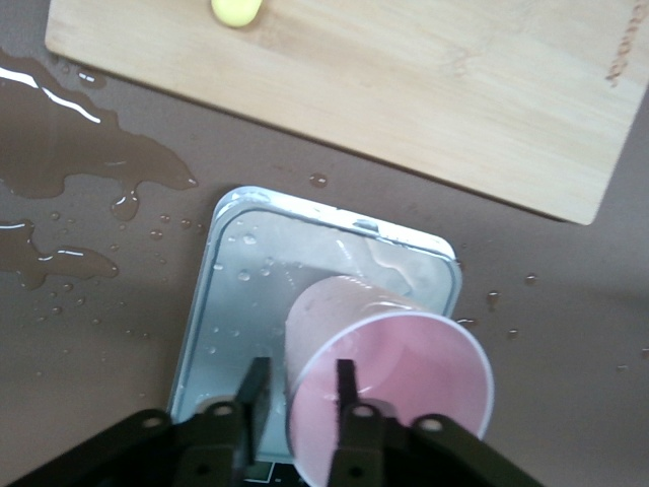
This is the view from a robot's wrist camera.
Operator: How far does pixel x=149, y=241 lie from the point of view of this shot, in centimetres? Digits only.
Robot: 22.6
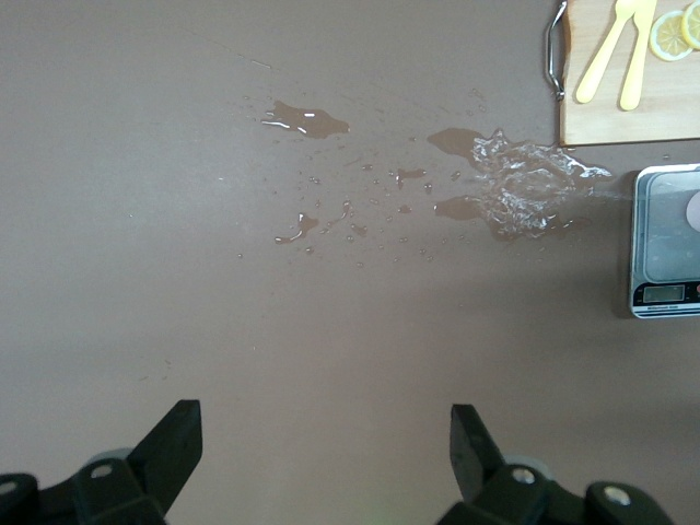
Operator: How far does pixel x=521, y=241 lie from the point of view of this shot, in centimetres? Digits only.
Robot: 58.0
